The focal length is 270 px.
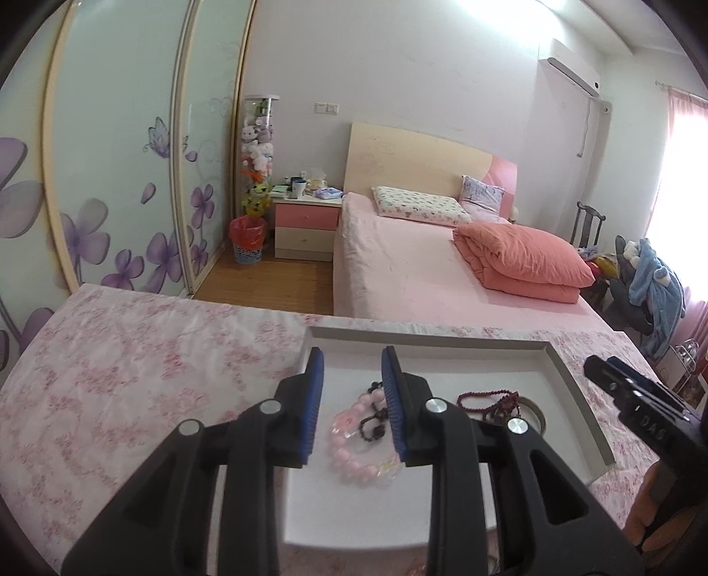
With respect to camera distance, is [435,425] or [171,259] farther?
[171,259]

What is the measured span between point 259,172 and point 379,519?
1.990 meters

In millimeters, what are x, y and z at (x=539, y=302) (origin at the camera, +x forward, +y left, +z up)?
(1090, -898, -64)

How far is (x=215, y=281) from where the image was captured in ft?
5.255

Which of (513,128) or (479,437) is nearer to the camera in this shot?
(479,437)

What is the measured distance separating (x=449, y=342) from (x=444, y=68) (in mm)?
2238

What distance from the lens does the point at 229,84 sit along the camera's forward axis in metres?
1.340

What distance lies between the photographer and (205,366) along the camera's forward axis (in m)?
0.243

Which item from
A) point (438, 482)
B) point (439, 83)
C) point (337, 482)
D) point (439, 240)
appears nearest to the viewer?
point (438, 482)

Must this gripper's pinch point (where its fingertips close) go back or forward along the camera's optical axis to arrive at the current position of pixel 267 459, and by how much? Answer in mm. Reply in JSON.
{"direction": "back", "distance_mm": 77}

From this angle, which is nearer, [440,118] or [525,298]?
[525,298]

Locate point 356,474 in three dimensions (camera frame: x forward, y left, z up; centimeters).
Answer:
(17.7, -0.3, -14.4)

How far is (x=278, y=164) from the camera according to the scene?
1.883 metres

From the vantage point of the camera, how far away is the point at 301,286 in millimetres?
1696

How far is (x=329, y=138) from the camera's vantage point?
181.6 cm

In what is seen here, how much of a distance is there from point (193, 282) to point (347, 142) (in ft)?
4.795

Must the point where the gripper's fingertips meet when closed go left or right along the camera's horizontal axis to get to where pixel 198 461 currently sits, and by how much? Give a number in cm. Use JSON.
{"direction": "left", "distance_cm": 3.8}

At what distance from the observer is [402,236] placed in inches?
56.68

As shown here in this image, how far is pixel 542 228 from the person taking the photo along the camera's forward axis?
2.311 m

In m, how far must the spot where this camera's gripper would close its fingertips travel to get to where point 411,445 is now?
0.070

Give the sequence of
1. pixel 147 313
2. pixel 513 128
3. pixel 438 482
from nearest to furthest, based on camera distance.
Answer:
1. pixel 438 482
2. pixel 147 313
3. pixel 513 128

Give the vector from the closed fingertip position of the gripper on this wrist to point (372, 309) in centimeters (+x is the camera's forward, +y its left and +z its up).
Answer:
(76.2, -6.4, -3.2)

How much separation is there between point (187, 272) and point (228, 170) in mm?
899

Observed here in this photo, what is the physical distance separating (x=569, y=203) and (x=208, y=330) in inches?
129.90

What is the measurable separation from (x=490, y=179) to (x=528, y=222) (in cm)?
72.8

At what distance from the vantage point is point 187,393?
211 mm

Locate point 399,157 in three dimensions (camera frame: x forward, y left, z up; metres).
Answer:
(1.863, -0.353, 0.990)
